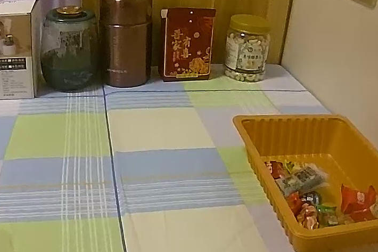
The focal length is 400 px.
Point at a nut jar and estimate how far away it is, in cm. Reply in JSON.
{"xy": [248, 48], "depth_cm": 85.9}
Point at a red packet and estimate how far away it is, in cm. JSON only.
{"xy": [188, 44], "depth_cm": 82.5}
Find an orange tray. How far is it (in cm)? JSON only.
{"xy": [291, 132], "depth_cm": 65.0}
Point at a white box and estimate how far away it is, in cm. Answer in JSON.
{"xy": [3, 49], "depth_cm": 68.8}
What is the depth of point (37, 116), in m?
0.708
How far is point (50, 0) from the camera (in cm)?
150.9
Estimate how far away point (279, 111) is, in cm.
80.5
